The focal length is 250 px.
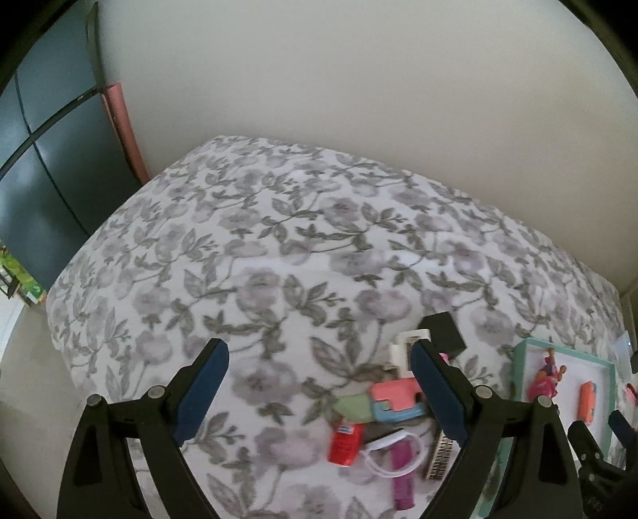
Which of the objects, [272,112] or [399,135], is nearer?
[399,135]

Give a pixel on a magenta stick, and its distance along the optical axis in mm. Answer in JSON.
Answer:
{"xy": [403, 475], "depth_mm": 167}

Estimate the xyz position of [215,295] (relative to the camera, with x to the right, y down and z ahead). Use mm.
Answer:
(-135, 27, 302)

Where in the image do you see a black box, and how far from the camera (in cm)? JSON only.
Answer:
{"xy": [445, 329], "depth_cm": 23.8}

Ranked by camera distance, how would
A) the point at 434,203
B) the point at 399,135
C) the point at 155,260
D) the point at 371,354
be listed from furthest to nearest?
the point at 399,135, the point at 434,203, the point at 155,260, the point at 371,354

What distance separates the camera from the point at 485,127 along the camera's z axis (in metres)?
0.33

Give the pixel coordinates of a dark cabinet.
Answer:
[51, 166]

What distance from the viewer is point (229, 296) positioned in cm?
30.1

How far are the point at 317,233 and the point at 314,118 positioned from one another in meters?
0.34

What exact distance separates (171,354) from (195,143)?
0.86 meters

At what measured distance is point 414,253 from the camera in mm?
316

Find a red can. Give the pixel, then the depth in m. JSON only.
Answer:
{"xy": [345, 443], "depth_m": 0.185}

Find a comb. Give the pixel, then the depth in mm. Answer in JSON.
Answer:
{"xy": [439, 459], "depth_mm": 168}

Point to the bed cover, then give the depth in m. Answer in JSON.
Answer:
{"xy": [259, 240], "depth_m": 0.357}

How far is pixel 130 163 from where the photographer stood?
3.320 ft

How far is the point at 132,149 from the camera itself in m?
0.97

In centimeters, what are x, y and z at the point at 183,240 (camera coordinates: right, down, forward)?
(-22.6, -5.6, 36.5)

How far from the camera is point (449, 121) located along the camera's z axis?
36.5 cm

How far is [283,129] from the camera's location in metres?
0.56

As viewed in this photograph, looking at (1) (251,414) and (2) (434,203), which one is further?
(2) (434,203)

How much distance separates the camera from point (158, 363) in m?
0.24

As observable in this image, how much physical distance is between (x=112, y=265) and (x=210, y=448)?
0.37 meters

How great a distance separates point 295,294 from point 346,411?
15.2 cm
